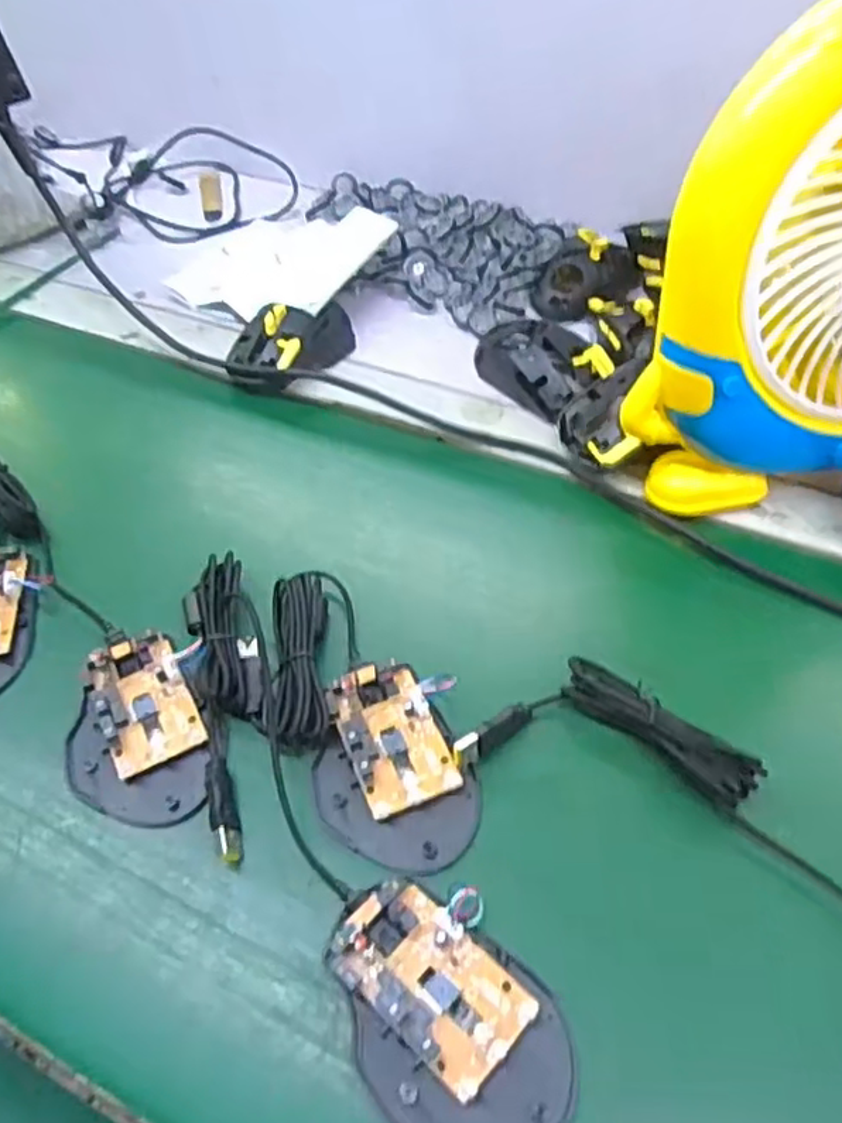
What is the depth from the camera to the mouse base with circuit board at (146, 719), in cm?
41.6
